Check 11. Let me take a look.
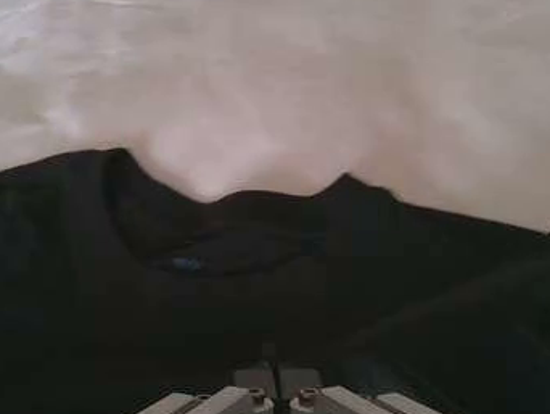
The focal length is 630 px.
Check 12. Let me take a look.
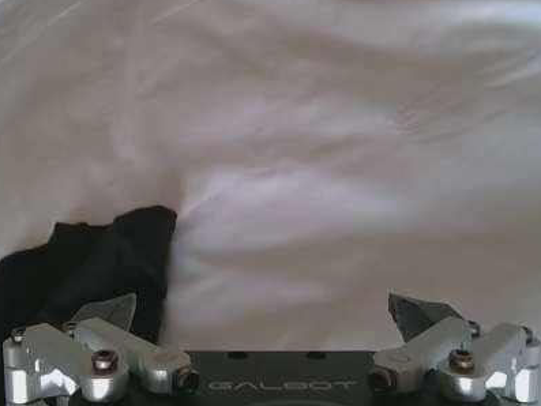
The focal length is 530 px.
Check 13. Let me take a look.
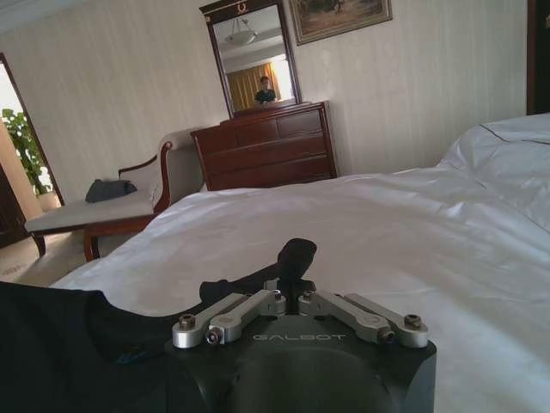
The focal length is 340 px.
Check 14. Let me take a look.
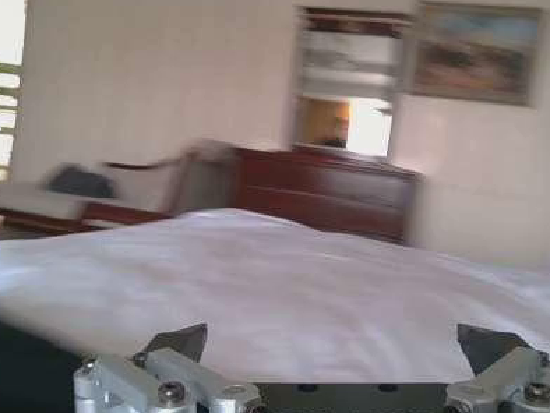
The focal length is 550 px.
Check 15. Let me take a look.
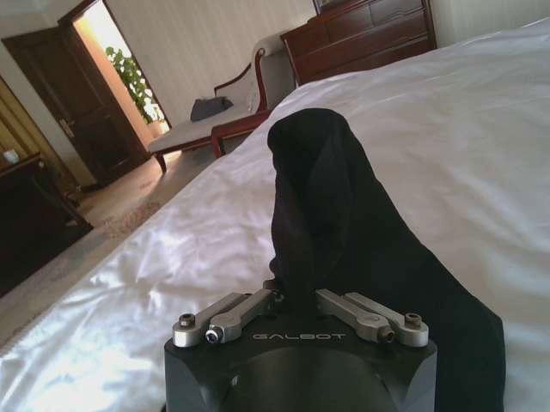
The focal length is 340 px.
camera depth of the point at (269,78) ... 296 centimetres
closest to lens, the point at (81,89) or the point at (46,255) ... the point at (46,255)
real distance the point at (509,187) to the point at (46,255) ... 337 centimetres
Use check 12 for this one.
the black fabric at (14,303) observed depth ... 43 centimetres
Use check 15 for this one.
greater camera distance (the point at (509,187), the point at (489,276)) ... the point at (509,187)
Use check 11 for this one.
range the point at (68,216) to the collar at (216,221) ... 10 centimetres
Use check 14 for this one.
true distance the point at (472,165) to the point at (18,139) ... 347 centimetres
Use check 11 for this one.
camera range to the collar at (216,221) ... 35 centimetres
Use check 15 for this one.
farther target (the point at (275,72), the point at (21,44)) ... the point at (21,44)
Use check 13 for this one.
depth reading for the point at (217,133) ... 285 centimetres
